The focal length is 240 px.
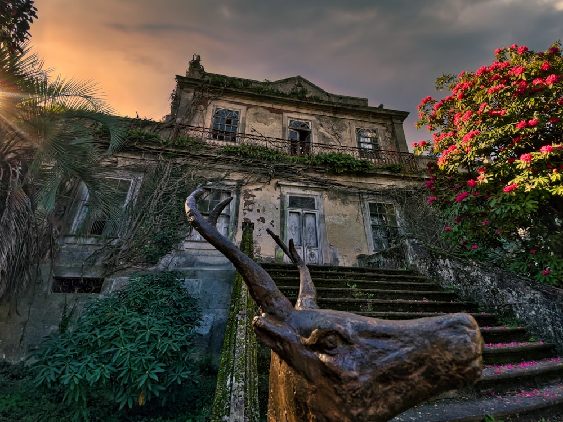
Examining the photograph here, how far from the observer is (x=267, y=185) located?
854 centimetres

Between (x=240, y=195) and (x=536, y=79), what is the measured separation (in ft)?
23.3

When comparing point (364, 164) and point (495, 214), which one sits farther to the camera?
point (364, 164)

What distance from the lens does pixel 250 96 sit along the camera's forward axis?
34.0 feet

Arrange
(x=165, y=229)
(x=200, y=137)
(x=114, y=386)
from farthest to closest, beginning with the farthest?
(x=200, y=137)
(x=165, y=229)
(x=114, y=386)

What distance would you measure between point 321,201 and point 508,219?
212 inches

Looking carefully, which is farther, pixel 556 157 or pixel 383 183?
pixel 383 183

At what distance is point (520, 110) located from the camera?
3.95 meters

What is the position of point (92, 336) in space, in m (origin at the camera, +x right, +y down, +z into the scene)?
(-2.87, 1.91, 3.64)

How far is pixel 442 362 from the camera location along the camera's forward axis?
0.71 meters

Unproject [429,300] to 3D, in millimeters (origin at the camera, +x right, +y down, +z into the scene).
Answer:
(2757, 1665, 4469)

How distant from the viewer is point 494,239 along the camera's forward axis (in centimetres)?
464

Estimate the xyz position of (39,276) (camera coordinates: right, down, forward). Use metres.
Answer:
(-5.54, 1.50, 5.49)

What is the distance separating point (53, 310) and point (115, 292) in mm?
2233

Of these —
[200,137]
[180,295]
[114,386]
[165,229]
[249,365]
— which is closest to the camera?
[249,365]

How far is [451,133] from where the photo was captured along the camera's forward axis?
4.63 metres

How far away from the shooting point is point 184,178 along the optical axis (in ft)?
25.8

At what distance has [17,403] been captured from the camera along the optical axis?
147 inches

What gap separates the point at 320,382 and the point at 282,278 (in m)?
3.85

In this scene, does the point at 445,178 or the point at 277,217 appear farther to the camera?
the point at 277,217

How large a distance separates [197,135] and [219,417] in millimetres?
9003

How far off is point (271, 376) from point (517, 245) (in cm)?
549

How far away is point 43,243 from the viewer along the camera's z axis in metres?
5.50
